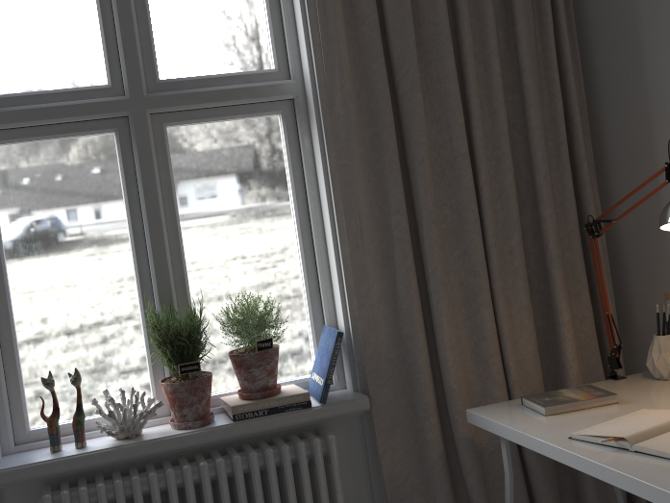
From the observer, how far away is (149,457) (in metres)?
2.41

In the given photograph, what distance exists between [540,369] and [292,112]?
111cm

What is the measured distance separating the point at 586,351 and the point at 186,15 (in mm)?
1624

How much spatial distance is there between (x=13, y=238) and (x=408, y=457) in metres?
1.34

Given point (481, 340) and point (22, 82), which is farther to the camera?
point (481, 340)

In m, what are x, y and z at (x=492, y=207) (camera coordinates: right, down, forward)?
(0.48, -0.14, 2.65)

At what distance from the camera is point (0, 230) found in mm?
2417

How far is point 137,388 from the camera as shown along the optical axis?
2559 mm

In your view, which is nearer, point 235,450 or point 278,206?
point 235,450

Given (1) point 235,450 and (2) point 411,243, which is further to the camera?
(2) point 411,243

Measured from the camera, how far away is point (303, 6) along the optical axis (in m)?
2.59

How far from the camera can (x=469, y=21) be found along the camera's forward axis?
262 centimetres

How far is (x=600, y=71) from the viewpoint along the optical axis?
8.99 ft

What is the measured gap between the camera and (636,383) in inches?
98.4

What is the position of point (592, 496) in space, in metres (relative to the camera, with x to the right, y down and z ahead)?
(0.77, 0.74, 2.64)

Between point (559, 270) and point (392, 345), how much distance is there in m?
0.56

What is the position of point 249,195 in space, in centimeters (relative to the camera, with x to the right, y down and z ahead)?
(-27, -18, 266)

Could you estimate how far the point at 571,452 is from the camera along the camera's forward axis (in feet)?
6.41

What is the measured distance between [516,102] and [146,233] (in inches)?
48.4

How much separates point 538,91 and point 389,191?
0.60 metres

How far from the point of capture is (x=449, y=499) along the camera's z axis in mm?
2576
